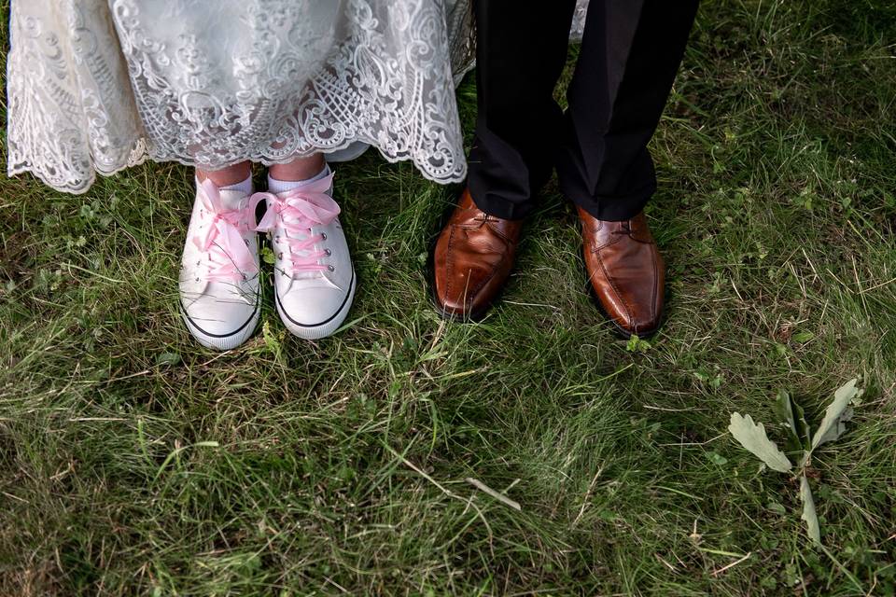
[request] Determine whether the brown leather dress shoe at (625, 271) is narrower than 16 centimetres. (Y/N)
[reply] Y
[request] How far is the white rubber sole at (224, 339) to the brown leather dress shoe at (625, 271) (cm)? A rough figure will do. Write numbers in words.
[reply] forty-nine centimetres
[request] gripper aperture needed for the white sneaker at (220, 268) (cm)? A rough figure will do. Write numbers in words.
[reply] nine centimetres
